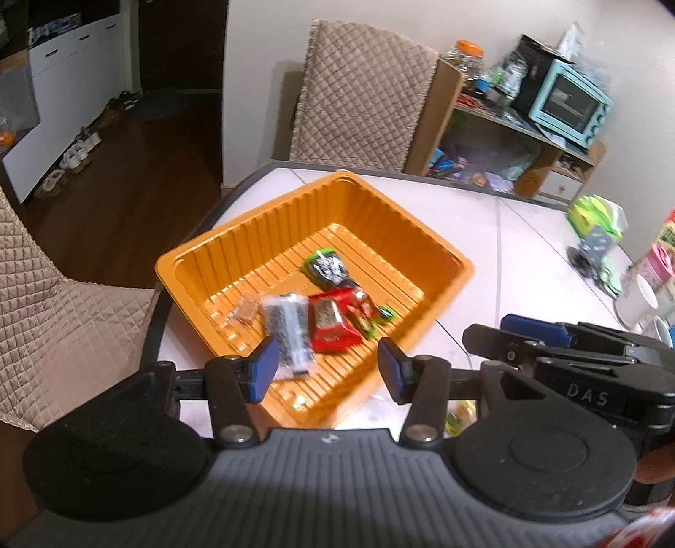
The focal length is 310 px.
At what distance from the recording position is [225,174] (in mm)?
1449

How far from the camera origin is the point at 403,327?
0.315 meters

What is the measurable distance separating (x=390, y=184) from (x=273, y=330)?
0.354m

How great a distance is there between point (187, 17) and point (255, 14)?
5.533 ft

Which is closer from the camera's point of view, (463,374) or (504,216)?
(463,374)

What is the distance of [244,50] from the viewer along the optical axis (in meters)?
0.977

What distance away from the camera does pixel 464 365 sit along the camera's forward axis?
1.080ft

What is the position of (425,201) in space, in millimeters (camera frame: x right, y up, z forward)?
(165, 113, 521)

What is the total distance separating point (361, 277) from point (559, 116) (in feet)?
4.114

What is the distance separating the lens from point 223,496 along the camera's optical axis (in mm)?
41

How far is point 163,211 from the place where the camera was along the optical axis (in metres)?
1.388

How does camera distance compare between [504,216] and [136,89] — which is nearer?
[504,216]

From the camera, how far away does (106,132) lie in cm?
179.8

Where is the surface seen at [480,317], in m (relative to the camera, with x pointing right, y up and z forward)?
(0.200, -0.068, 0.380)

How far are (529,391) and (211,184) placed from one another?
1711 mm

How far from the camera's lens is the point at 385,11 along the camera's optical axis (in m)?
0.876

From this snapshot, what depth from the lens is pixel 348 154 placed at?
3.661 feet

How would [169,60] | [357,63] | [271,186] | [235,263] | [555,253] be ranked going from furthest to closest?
[169,60]
[357,63]
[555,253]
[271,186]
[235,263]

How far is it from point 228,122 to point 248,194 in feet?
3.281

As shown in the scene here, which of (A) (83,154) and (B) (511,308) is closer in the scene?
(B) (511,308)

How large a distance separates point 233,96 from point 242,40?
0.257m

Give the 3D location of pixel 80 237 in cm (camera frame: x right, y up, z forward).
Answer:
(-123.1, 14.0, 119.0)

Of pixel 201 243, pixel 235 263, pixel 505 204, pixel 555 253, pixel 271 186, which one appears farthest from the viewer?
pixel 505 204
